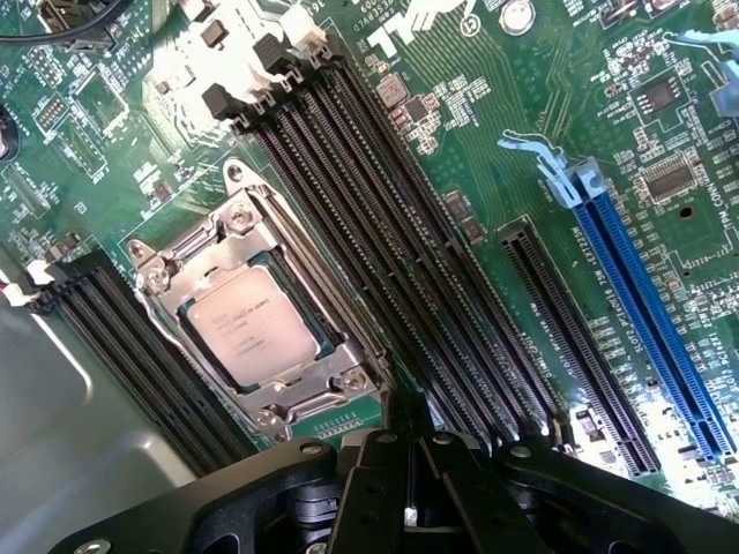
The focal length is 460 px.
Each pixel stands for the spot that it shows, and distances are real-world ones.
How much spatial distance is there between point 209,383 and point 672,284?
6.81 inches

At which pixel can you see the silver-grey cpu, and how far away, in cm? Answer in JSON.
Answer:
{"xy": [256, 327], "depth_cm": 16.3}

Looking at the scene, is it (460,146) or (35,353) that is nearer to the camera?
(460,146)

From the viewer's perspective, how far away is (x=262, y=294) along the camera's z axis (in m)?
0.157

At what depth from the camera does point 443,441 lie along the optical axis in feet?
0.365

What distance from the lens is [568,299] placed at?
0.131 metres

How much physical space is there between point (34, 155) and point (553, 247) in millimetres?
189

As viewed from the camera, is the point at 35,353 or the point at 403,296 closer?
the point at 403,296

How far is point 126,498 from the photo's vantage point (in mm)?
197

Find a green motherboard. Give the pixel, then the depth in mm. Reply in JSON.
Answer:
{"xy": [485, 128], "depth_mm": 124}

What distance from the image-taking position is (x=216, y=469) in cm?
21.0

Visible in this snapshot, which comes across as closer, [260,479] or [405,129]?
[260,479]

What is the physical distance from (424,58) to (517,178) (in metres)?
0.042

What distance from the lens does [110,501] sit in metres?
0.191

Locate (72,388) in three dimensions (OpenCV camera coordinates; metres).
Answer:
(-0.130, 0.046, 0.196)

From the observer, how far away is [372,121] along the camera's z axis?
0.421 ft

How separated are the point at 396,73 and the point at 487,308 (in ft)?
0.242

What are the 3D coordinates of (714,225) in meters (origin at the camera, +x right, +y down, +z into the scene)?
(0.091, -0.015, 0.118)

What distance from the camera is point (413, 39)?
0.121 meters
